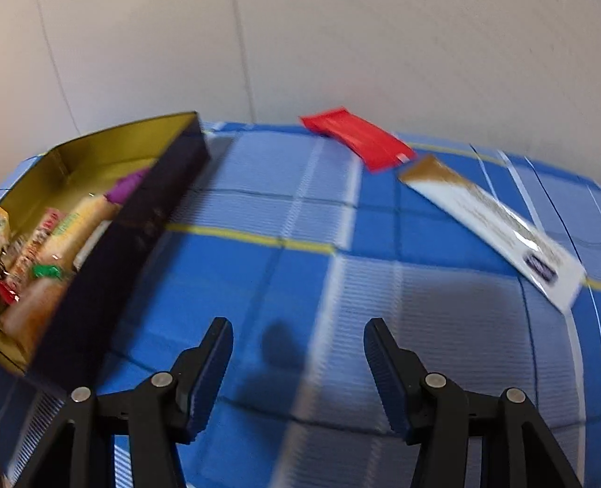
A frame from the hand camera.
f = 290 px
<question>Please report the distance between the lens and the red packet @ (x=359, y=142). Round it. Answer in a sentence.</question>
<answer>Relative to the camera, the red packet @ (x=359, y=142) sits at a depth of 10 in.</answer>
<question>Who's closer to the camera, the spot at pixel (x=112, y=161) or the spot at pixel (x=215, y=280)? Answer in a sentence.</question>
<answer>Of the spot at pixel (x=215, y=280) and the spot at pixel (x=112, y=161), the one nearer the lens is the spot at pixel (x=215, y=280).</answer>
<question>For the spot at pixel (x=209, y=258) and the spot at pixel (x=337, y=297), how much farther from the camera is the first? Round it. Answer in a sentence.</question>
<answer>The front-to-back separation from the spot at pixel (x=337, y=297) back to the spot at pixel (x=209, y=258) is 1 in.</answer>
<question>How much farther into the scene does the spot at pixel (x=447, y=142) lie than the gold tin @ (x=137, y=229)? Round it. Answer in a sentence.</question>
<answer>From the viewpoint, the spot at pixel (x=447, y=142) is farther than the gold tin @ (x=137, y=229) by approximately 4 in.</answer>
